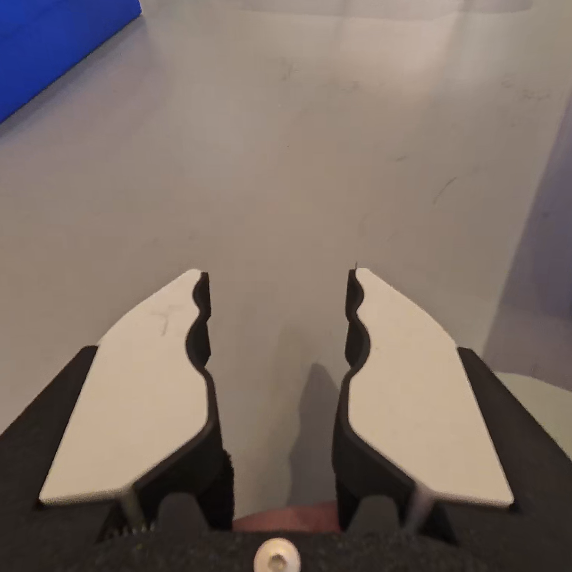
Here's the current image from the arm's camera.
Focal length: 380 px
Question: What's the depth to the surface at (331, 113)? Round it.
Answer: roughly 30 centimeters

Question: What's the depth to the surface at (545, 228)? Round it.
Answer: roughly 21 centimeters

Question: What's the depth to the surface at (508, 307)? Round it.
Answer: roughly 18 centimeters

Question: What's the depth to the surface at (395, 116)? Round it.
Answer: roughly 28 centimeters

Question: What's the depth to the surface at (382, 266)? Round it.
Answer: roughly 21 centimeters

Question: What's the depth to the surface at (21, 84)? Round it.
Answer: roughly 37 centimeters

